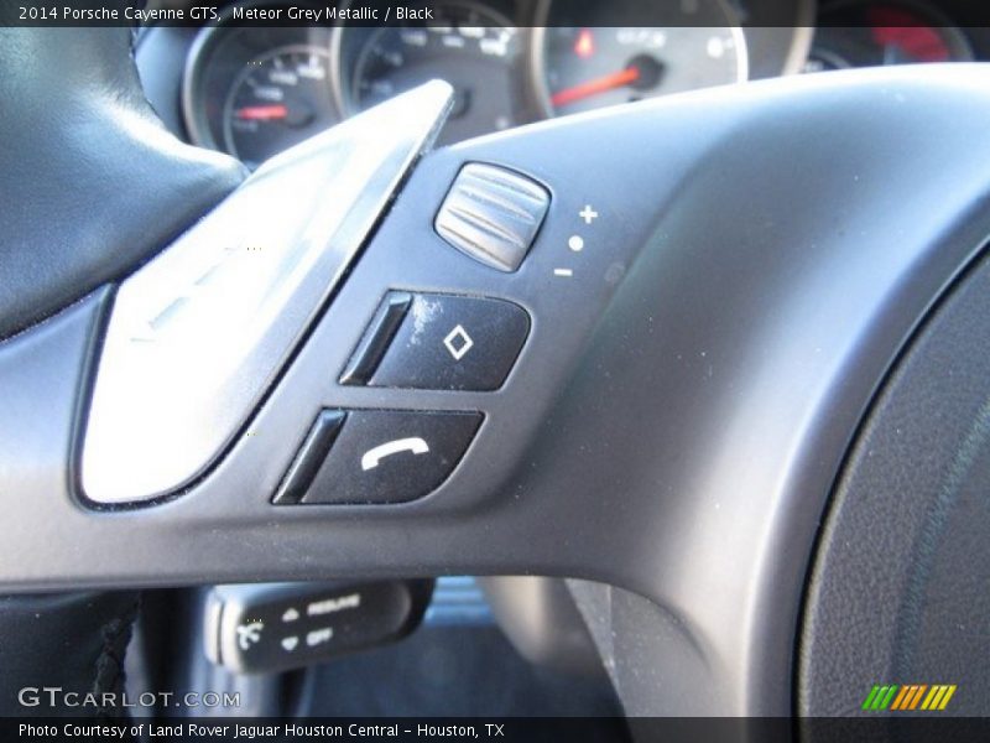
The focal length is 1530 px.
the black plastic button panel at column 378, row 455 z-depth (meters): 0.215
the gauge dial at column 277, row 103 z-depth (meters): 0.407
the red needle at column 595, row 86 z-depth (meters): 0.423
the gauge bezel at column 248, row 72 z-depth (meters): 0.400
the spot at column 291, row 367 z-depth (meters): 0.213
